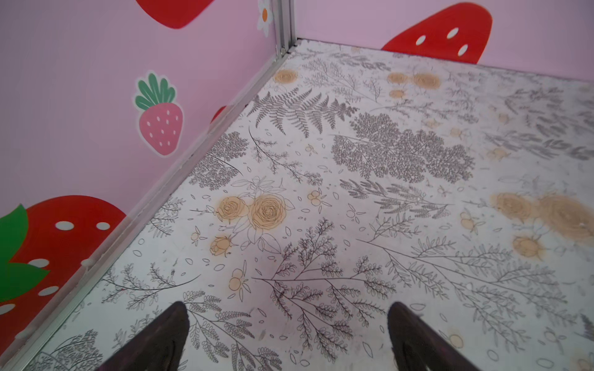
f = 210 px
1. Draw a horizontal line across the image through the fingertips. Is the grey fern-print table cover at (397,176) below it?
no
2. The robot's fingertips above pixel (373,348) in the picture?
yes
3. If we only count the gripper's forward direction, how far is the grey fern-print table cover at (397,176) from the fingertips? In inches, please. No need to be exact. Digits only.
6
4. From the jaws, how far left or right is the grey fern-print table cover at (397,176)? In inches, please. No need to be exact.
right 5
